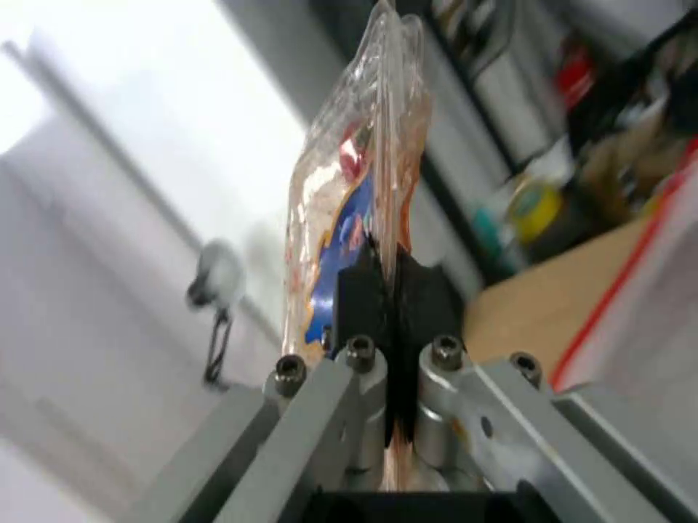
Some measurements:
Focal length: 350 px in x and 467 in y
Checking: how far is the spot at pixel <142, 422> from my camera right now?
1.097 m

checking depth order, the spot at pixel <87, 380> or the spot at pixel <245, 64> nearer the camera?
the spot at pixel <245, 64>

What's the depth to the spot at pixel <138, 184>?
1.012 m

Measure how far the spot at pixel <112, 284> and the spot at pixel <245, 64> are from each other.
0.780 m

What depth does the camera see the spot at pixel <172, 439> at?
1.153 m

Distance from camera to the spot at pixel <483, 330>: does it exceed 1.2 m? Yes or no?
no

